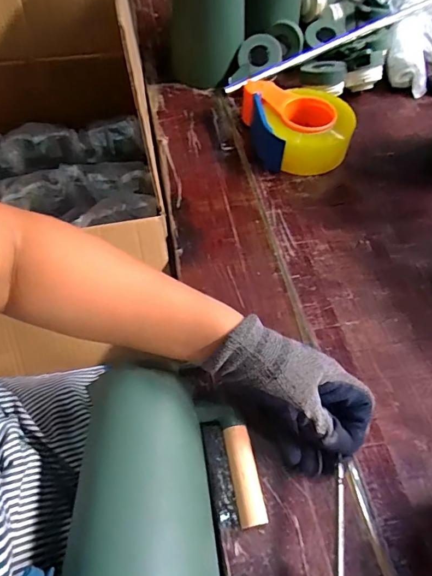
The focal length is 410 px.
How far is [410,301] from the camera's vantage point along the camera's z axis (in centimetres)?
47.9

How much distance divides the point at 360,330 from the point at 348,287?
0.058 metres

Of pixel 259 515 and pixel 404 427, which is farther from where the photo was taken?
pixel 404 427

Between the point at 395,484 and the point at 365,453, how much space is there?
0.111 feet

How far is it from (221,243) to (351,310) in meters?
0.179

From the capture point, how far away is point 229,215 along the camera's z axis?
552 millimetres

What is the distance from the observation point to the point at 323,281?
0.494 metres

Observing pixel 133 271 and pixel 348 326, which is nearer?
pixel 133 271

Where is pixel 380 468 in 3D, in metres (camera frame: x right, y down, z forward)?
(0.150, 0.165, 0.376)

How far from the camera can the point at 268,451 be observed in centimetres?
38.2

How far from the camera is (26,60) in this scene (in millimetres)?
728

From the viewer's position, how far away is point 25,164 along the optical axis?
745 millimetres

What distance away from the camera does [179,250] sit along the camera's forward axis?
51.6 centimetres

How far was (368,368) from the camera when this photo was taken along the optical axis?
0.433m

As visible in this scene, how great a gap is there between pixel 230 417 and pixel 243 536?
9.6 cm

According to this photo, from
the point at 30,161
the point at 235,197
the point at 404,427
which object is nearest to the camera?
the point at 404,427

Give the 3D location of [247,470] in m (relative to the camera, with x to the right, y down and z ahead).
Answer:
(0.027, 0.158, 0.354)

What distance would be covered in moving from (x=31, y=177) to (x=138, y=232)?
269 mm

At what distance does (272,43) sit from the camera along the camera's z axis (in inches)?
27.52

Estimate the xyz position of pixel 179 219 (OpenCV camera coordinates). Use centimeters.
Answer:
(-4.9, -9.2, 55.2)

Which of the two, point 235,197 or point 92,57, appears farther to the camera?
point 92,57

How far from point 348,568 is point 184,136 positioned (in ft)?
1.934

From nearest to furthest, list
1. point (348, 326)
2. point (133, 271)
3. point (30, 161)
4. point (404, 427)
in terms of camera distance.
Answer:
point (133, 271) < point (404, 427) < point (348, 326) < point (30, 161)
